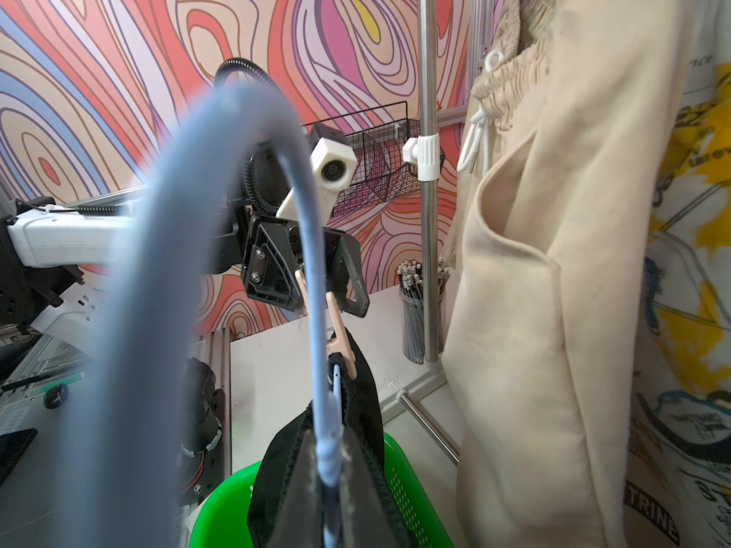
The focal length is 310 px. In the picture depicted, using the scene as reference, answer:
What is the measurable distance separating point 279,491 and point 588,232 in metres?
0.266

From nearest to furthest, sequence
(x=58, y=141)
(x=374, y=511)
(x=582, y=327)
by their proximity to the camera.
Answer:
1. (x=374, y=511)
2. (x=582, y=327)
3. (x=58, y=141)

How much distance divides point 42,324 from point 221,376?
0.359 meters

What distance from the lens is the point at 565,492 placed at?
175 millimetres

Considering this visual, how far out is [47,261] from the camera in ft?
0.989

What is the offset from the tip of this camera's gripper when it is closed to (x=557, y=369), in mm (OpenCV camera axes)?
(96, -11, 56)

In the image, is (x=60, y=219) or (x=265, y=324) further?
(x=265, y=324)

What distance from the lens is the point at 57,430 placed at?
1.803 ft

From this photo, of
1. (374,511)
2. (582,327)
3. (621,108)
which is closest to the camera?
(374,511)

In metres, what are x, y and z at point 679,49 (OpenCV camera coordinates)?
(0.088, -0.060, 0.100)

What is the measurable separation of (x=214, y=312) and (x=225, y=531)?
1.662ft

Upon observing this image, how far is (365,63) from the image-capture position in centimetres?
67.0

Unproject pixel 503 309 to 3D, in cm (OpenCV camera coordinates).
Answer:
(6.7, 1.7, 16.4)

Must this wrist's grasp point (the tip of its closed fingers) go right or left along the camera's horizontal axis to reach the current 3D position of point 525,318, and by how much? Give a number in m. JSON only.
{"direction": "right", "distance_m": 0.084}

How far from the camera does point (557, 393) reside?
0.155 meters

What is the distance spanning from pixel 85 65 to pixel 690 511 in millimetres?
878

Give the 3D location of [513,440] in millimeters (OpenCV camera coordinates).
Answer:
(82, 88, 187)

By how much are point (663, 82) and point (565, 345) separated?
3.55 inches

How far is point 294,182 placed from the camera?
0.229ft

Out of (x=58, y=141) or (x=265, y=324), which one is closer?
(x=58, y=141)

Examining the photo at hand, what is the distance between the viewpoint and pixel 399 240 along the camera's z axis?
35.56 inches

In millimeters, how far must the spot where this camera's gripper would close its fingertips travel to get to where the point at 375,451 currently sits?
101

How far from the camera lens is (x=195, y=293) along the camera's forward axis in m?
0.047

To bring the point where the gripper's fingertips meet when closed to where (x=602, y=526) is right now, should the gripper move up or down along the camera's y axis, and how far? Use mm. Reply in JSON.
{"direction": "down", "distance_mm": 75}

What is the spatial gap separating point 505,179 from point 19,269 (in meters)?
0.467

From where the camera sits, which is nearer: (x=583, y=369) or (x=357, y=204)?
(x=583, y=369)

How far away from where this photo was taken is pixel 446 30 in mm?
716
